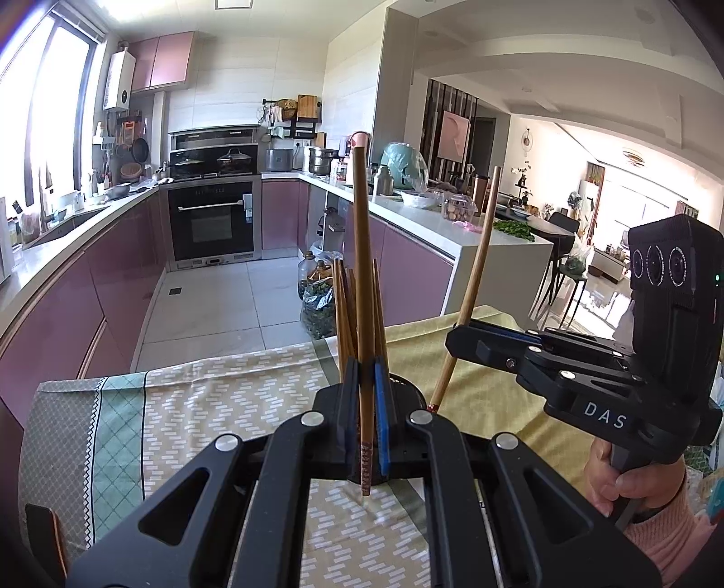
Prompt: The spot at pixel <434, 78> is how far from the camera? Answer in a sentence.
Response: The distance from the camera to the spot at pixel <434, 78> is 2.70 meters.

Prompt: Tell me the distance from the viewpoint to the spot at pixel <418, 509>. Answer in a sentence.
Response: Looking through the camera, the spot at pixel <418, 509> is about 0.22 meters away.

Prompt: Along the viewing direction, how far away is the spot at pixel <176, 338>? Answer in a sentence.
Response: The z-distance from the camera to the spot at pixel <176, 338> is 1.37 meters.

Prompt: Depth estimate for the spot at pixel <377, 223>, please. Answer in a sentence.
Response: The distance from the camera to the spot at pixel <377, 223> comes out to 1.15 meters.

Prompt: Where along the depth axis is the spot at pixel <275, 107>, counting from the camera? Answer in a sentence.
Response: The picture puts the spot at pixel <275, 107> at a depth of 2.16 meters.

